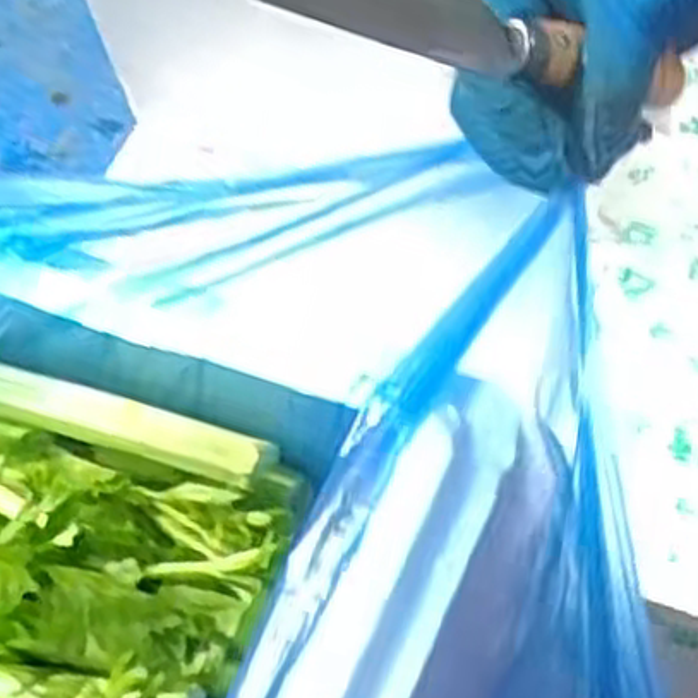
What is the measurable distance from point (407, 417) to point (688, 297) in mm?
848

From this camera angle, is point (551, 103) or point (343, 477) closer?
point (343, 477)

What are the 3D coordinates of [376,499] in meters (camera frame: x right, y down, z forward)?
(0.008, 0.042, 0.334)

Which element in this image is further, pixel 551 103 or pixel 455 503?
pixel 551 103

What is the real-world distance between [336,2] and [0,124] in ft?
6.622

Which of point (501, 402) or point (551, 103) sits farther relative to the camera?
point (551, 103)

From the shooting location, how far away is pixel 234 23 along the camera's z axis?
1155 mm

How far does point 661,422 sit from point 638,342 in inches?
3.82

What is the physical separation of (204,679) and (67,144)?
6.587 feet

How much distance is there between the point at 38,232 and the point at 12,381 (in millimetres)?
51

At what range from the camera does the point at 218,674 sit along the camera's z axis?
0.348 m

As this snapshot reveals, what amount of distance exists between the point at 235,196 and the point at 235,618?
145 mm

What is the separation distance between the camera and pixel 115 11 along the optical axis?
1189mm

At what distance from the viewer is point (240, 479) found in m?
0.376

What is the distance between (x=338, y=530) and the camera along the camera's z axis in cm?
32.9

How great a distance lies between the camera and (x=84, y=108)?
2.222 m

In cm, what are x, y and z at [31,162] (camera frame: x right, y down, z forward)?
(-56.2, -33.7, 226.0)

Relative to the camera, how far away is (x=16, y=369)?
15.77 inches

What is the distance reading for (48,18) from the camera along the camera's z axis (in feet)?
7.780

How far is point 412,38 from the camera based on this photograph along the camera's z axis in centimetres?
35.0

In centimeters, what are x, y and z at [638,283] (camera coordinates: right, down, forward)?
(26.8, -6.1, 107.8)
